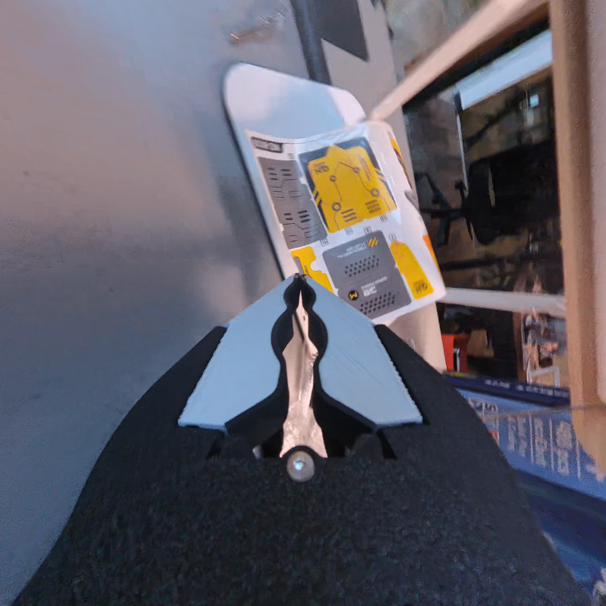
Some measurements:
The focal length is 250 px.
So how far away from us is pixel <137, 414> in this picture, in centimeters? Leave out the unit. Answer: 7
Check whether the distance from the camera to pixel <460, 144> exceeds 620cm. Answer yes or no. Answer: no
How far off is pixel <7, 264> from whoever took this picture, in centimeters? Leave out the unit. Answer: 9
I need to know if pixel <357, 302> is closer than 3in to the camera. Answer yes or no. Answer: no
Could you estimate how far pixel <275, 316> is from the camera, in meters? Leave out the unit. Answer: 0.10
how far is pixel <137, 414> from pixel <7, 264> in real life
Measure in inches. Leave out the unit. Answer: 3
